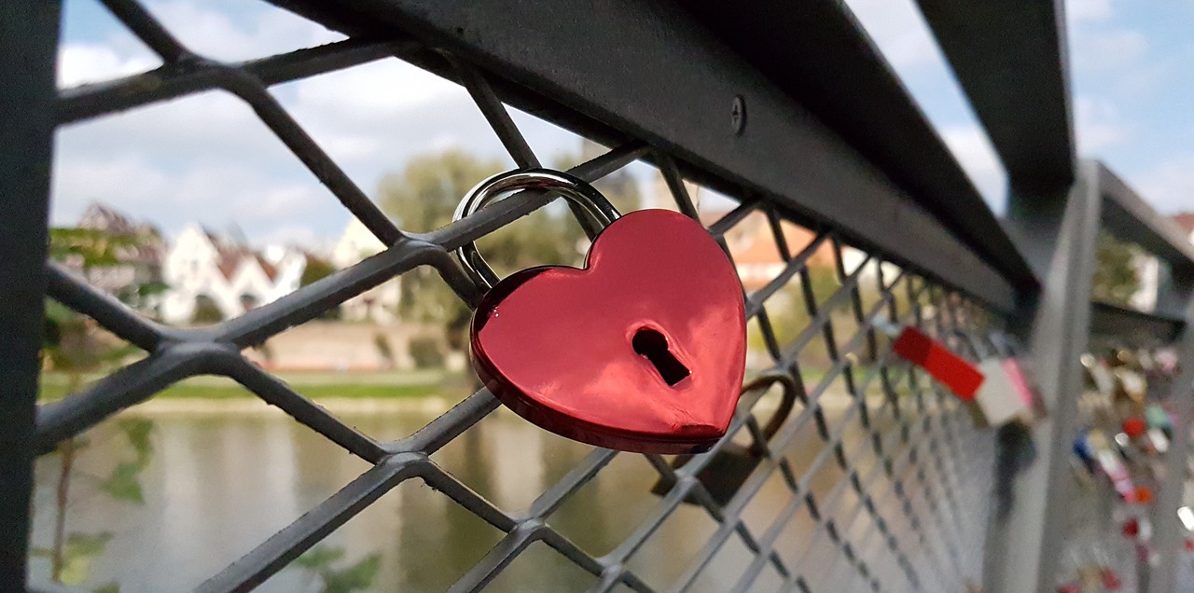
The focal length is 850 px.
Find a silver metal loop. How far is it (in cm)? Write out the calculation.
Pixel: (520, 184)
Edge pixels: (456, 250), (590, 185)
Size in the image = sqrt((590 - 456)^2 + (250 - 185)^2) = 149 px
Actual size ≈ 3.0 cm
Distance from the camera = focal length * actual size / size in the image = 850 * 3.0 / 149 = 17.1 cm
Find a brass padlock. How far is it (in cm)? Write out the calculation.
Pixel: (733, 452)
Edge pixels: (687, 503), (796, 384)
Size in the image = sqrt((796 - 687)^2 + (503 - 384)^2) = 161 px
Actual size ≈ 5.9 cm
Distance from the camera = focal length * actual size / size in the image = 850 * 5.9 / 161 = 31.1 cm
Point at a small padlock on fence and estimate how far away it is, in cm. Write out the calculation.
Pixel: (613, 327)
Edge pixels: (455, 217), (737, 401)
Size in the image = sqrt((737 - 455)^2 + (401 - 217)^2) = 337 px
Actual size ≈ 5.7 cm
Distance from the camera = focal length * actual size / size in the image = 850 * 5.7 / 337 = 14.4 cm
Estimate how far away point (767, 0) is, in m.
0.21
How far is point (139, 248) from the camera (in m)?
0.14
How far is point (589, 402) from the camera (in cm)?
13.4
